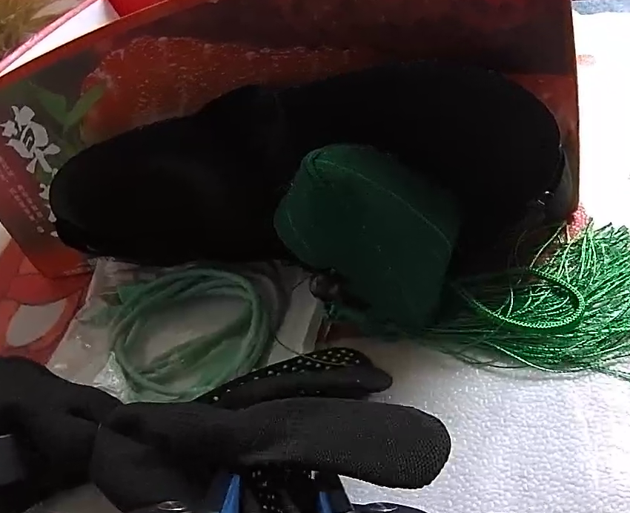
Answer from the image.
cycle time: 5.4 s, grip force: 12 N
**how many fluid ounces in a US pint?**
There are 16 US fluid ounces in a US pint.

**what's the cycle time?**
5.4 s

**Depth reading at pixel 25,53 in cm? Roughly is fine.**
Approximately 33 cm.

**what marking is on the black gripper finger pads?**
small pale dots

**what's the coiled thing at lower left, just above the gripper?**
a pale green cord or cable

**How far is the green tasselled pouch @ 370,234 from where the picture was taken in cm? Roughly is fine.**
Approximately 20 cm.

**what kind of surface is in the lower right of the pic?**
It's a white, bumpy-textured surface that looks like foam.

**camera to pixel 519,25 distance pls
In cm, please. Roughly is fine.**
Approximately 19 cm.

